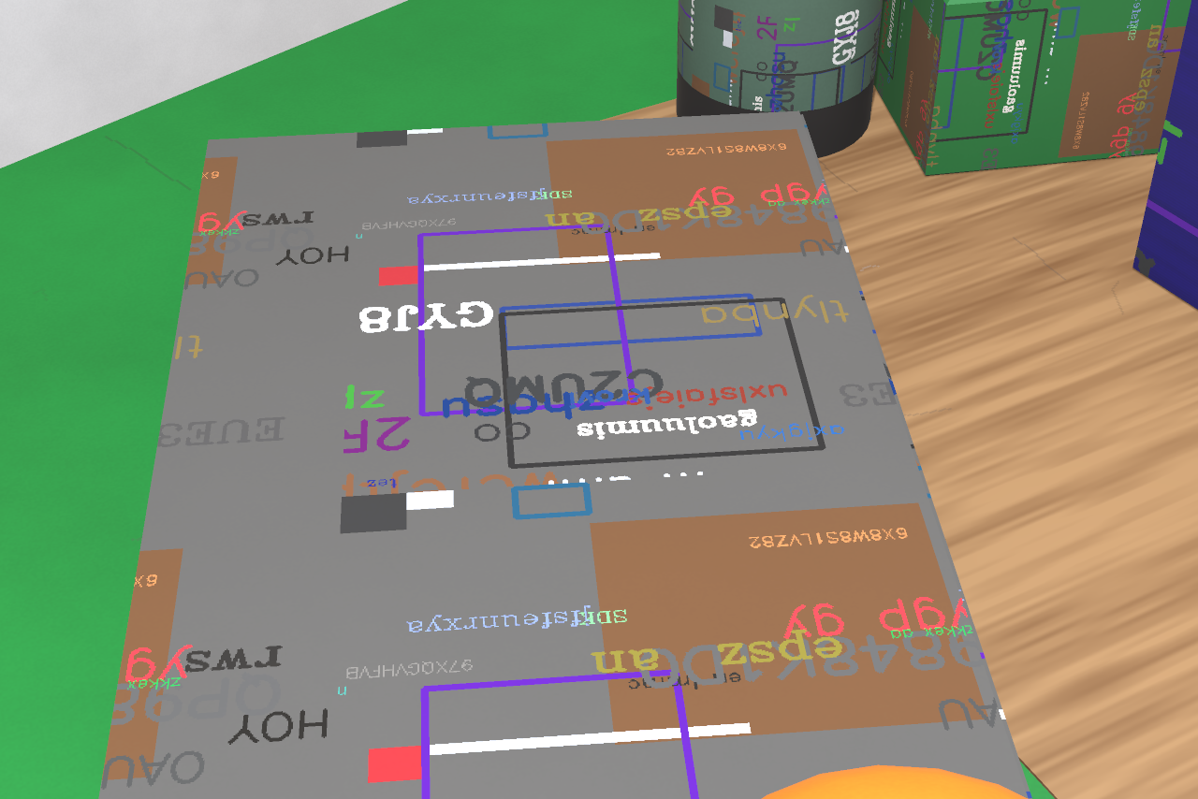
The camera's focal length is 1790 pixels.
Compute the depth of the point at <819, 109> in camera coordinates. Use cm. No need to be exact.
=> 46
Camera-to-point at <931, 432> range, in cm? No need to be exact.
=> 38
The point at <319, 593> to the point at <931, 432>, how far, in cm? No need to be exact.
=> 14
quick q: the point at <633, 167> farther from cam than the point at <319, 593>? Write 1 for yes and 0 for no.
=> 1
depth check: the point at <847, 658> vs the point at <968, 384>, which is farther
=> point at <968, 384>
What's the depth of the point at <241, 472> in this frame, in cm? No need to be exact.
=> 34
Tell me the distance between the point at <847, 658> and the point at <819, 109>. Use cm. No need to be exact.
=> 20
